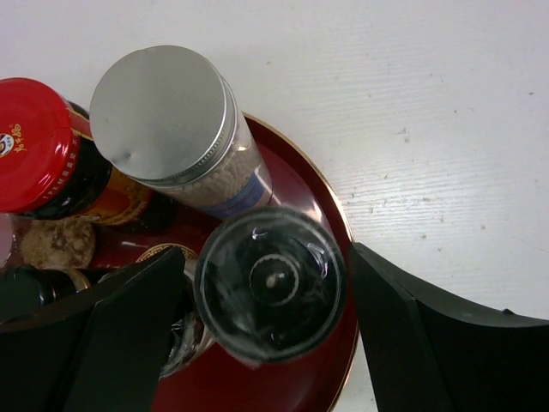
- teleop here, will the silver cap @ (163, 111) fit between the pads at 0.02 metres open? (yes/no)
- No
- please estimate depth for the red tray
No need to be exact.
- Around 0.26 metres
- Estimate, in the real 3D scene, the distance from the red cap @ (39, 141) to the red tray @ (216, 384). No need to be exact.
- Around 0.21 metres
- Tell me how far into the scene the red cap @ (39, 141) sits, measured from the camera. No need to be exact.
- Around 0.15 metres
- What depth would a depth sensor at the camera report for the silver cap @ (163, 111)? No need to be exact.
- Around 0.13 metres
